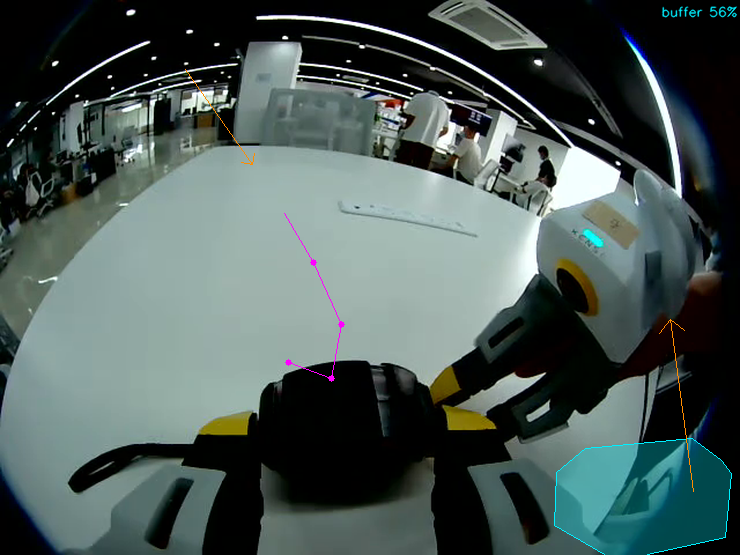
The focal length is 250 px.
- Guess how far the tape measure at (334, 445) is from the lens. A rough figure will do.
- 7cm, roughly.
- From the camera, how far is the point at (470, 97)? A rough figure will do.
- That's 463cm.
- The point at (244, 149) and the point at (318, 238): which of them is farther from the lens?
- Probably the point at (244, 149).
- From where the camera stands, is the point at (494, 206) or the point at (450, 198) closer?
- The point at (450, 198) is nearer the lens.
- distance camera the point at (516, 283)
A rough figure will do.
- Looks like 36cm.
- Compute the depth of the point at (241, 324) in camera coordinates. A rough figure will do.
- Around 19cm.
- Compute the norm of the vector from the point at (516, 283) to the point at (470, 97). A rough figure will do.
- Estimated: 741cm.
